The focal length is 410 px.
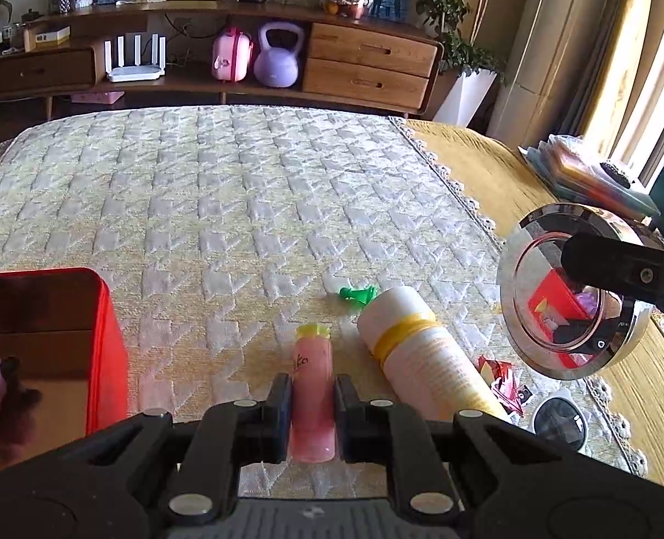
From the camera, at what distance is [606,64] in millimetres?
1193

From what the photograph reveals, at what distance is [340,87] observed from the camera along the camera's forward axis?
149.8cm

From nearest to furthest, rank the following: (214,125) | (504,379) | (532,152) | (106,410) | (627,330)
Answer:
(627,330) < (106,410) < (504,379) < (214,125) < (532,152)

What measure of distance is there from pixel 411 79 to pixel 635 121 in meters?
1.00

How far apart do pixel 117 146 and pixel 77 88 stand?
1.36 meters

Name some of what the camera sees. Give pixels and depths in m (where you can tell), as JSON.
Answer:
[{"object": "red tin", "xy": [102, 353], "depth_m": 0.159}, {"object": "round mirror", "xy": [568, 298]}, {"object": "white bottle", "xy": [426, 353], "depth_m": 0.214}, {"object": "pink tube", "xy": [313, 397], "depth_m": 0.131}]

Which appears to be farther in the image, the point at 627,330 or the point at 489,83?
the point at 489,83

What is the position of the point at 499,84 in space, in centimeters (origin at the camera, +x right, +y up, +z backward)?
(77.9, 85.8, -165.7)

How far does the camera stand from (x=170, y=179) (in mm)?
362

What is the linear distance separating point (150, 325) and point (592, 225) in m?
0.25

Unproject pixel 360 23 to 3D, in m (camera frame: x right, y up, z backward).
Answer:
(0.119, 0.955, -1.388)

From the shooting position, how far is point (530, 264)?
0.16 m

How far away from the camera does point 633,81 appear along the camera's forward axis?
1207 millimetres

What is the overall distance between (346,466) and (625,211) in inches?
22.88

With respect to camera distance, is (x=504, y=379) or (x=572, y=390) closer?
(x=504, y=379)

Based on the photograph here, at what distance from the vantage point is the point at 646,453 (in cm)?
22.9

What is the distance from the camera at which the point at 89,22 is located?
123.7 cm

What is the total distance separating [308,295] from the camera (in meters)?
0.29
